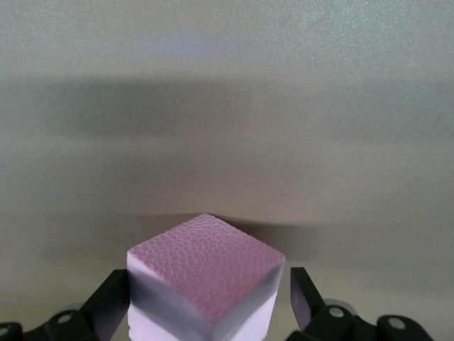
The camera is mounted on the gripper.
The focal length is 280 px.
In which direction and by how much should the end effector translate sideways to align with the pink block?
Laterally, the pink block lies away from the gripper tips by 0.1 centimeters to the left.
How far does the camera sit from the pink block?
The pink block has a depth from the camera of 12.9 centimeters.
